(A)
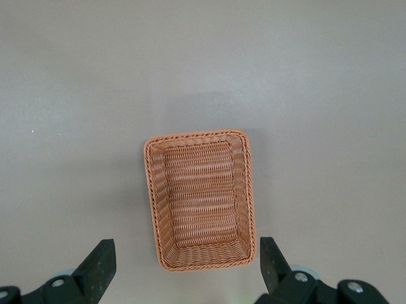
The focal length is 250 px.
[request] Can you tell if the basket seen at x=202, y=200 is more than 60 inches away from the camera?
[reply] No
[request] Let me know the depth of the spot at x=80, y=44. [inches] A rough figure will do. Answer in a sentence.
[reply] The spot at x=80, y=44 sits 23 inches from the camera.
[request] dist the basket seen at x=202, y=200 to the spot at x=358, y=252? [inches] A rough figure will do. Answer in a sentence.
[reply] The distance separating the basket seen at x=202, y=200 and the spot at x=358, y=252 is roughly 18 inches.
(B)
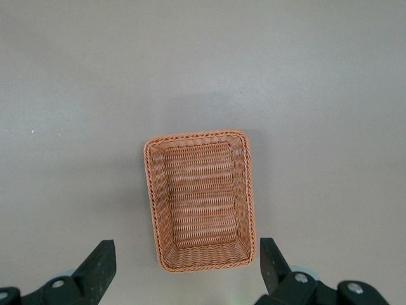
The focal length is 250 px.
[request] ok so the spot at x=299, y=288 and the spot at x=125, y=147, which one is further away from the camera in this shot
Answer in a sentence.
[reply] Between the spot at x=299, y=288 and the spot at x=125, y=147, the one lying at greater depth is the spot at x=125, y=147.
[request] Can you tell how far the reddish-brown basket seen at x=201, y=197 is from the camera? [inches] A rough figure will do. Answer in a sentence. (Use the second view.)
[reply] The estimated depth of the reddish-brown basket seen at x=201, y=197 from the camera is 25 inches.
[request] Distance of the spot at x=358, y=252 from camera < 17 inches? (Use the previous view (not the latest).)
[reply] No
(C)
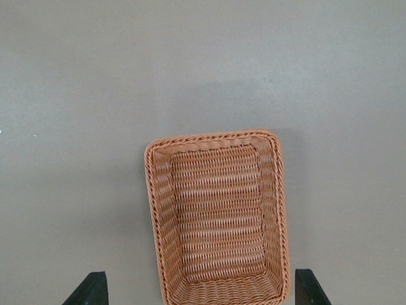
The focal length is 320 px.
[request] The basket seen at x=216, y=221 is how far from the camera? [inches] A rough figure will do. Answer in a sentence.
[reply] The basket seen at x=216, y=221 is at a depth of 25 inches.
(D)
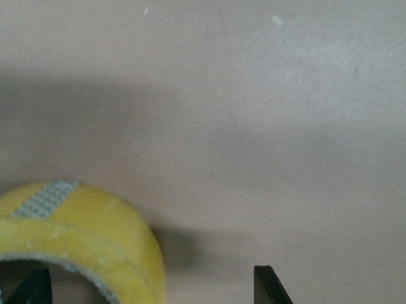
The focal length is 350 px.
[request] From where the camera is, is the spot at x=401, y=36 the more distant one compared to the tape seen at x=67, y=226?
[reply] Yes
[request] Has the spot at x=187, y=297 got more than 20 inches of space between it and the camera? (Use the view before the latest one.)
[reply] Yes
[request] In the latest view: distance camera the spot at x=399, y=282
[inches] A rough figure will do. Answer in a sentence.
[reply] Along the camera's viewing axis, the spot at x=399, y=282 is 8 inches out.
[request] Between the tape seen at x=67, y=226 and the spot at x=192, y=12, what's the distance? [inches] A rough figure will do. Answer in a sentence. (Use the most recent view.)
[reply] The tape seen at x=67, y=226 and the spot at x=192, y=12 are 4 inches apart.
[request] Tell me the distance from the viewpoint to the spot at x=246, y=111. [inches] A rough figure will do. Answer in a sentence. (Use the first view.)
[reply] The range from the camera to the spot at x=246, y=111 is 24 inches.
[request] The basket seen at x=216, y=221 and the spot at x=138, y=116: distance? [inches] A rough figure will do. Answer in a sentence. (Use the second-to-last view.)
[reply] distance from the basket seen at x=216, y=221 to the spot at x=138, y=116 is roughly 10 inches
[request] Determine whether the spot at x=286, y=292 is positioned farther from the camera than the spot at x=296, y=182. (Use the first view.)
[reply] No
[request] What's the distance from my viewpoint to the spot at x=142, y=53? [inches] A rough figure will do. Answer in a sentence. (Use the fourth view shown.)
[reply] From the look of it, the spot at x=142, y=53 is 6 inches from the camera.
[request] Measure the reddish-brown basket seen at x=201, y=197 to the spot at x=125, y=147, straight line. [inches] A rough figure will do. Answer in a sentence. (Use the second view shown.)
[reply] The straight-line distance between the reddish-brown basket seen at x=201, y=197 and the spot at x=125, y=147 is 9 inches.
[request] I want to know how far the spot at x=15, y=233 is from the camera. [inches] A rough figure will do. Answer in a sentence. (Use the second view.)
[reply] The spot at x=15, y=233 lies at roughly 26 inches from the camera.
